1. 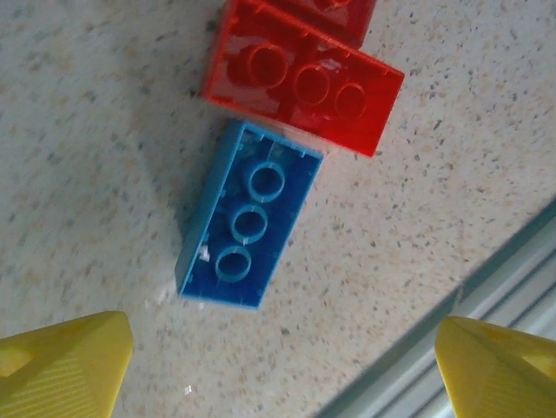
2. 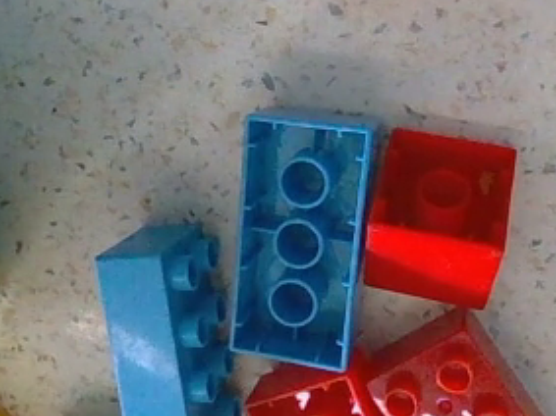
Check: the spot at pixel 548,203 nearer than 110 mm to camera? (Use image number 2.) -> No.
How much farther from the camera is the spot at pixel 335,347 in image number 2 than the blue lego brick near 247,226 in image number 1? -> 81 mm.
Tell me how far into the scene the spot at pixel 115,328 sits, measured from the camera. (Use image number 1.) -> 86 mm.
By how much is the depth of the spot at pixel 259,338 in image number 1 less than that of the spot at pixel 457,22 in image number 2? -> 30 mm.
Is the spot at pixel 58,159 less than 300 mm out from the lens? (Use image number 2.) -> Yes.
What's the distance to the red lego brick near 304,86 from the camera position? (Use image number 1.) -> 109 mm.
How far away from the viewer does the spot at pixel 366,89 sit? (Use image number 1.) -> 116 mm.
